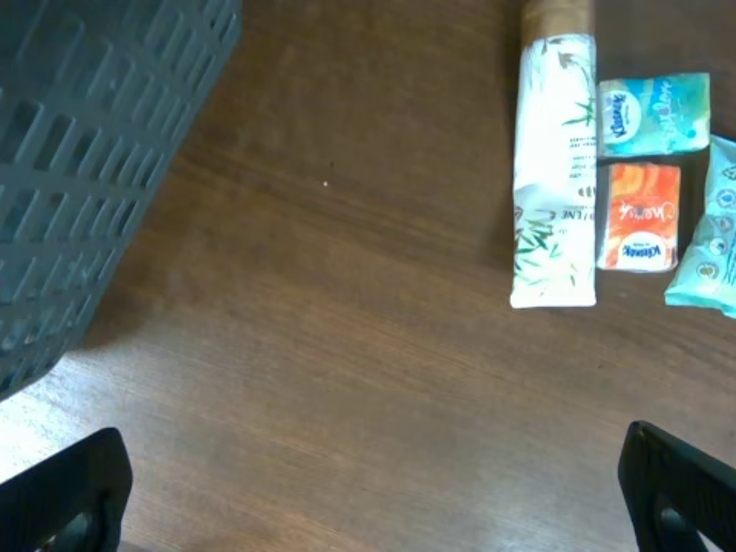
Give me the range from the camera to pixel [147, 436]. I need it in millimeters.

About 395 mm from the camera.

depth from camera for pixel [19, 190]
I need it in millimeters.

Somewhere near 216 mm.

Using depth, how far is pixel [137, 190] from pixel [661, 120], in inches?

I get 14.3 in.

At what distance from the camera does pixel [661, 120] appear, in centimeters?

That's 33.7 cm.

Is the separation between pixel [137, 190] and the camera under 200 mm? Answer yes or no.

No.

